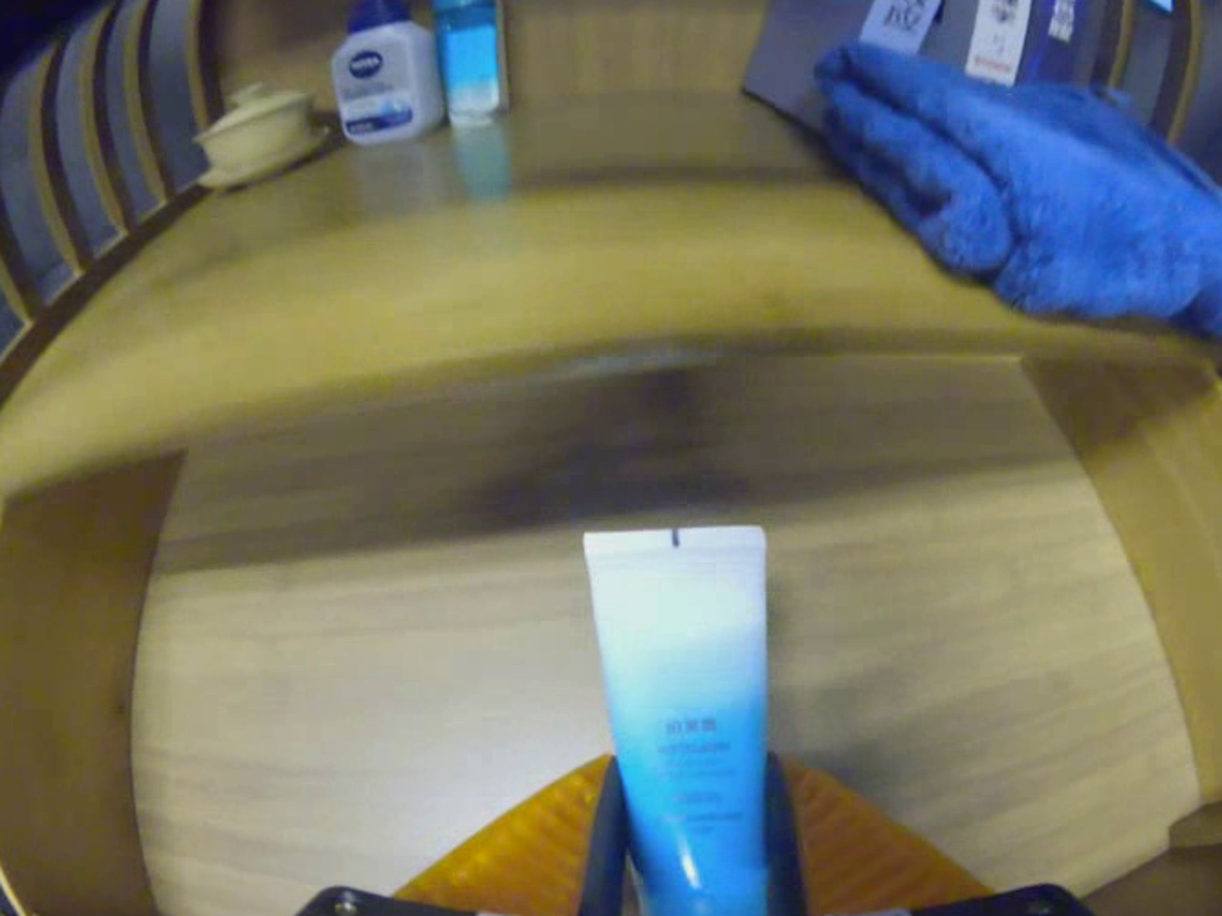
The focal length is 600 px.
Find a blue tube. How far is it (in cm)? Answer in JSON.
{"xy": [675, 576], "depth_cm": 12.1}
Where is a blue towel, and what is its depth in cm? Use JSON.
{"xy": [1041, 191], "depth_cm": 11.5}
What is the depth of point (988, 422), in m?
0.298
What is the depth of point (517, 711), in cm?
20.3
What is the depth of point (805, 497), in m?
0.264
